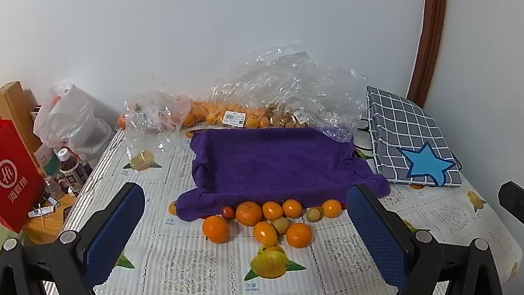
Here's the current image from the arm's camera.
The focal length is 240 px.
closest between the desk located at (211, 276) and the orange: the desk
the purple towel distance to camera: 49.8 cm
the orange physical width: 4.2 cm
distance between the orange located at (250, 213) and the purple towel located at (270, 165): 15.5 cm
